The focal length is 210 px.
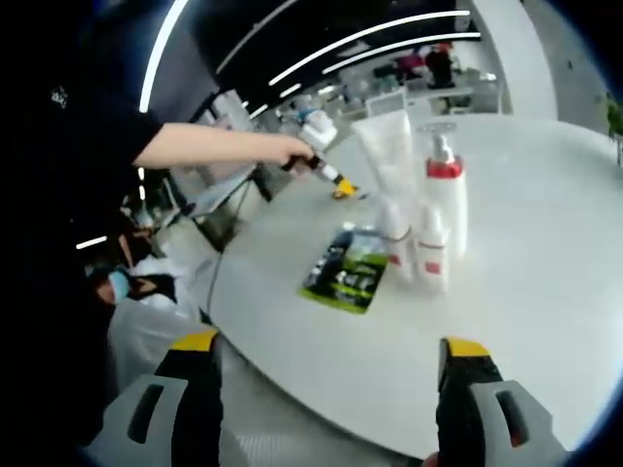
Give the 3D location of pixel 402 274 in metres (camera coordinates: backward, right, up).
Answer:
(-0.220, 0.089, -0.035)

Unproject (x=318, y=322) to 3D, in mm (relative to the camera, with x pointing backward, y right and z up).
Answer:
(-253, -6, -102)

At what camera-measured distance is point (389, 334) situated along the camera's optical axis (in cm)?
20.0

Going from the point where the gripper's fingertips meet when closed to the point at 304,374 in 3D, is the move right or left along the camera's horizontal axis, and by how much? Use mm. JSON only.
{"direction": "left", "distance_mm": 34}

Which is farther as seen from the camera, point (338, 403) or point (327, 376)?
point (327, 376)

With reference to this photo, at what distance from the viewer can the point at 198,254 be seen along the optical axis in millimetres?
1473

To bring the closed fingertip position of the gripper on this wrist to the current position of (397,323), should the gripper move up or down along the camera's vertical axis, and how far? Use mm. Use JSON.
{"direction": "down", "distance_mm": 32}

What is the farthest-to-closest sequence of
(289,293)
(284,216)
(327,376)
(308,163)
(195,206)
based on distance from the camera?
(195,206) → (284,216) → (308,163) → (289,293) → (327,376)

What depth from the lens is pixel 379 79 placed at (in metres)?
2.661

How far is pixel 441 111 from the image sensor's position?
69.72 inches

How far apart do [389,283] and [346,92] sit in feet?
12.749

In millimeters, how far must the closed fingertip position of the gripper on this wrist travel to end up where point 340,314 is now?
126

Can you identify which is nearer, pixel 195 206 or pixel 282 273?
pixel 282 273

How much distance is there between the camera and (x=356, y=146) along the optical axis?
0.812 meters

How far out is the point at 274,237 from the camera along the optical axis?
1.604 feet

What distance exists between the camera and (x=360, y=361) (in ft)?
0.624

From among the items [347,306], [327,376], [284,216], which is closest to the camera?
[327,376]

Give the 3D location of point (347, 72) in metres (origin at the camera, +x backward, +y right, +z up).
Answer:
(-2.758, 0.423, 3.101)

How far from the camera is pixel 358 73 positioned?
271.6cm

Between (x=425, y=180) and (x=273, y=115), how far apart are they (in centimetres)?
405.2

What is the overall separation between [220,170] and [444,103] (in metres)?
2.463

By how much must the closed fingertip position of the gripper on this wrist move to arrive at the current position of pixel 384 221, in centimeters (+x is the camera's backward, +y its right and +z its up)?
(-6.1, 4.7, 7.7)

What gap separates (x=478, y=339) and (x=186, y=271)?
3.435 feet

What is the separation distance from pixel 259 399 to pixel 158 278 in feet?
2.639

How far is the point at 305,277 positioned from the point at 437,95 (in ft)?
8.190

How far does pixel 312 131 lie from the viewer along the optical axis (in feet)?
1.230

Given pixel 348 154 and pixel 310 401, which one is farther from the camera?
pixel 348 154
